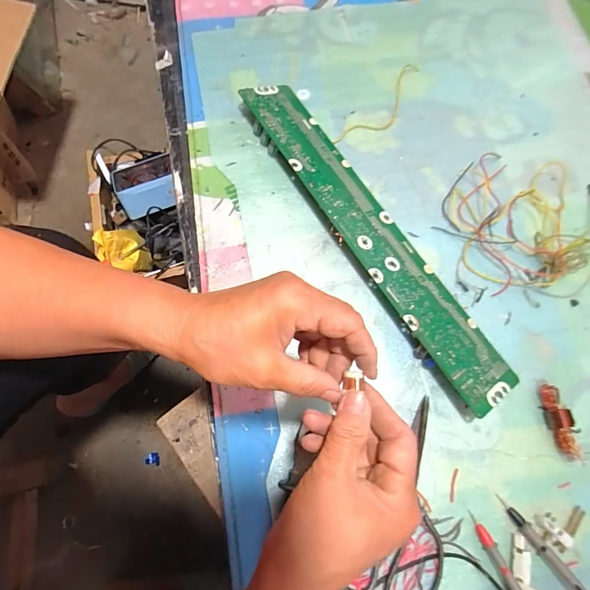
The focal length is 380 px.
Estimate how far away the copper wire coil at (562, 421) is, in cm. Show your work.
Edge pixels: (544, 382), (576, 459)
True span ≈ 9.3 cm
Span in pixels = √((576 − 544)² + (459 − 382)²) = 83 px
Distance = focal length × true span ÷ span in pixels = 380 × 9.3 ÷ 83 = 42.6 cm
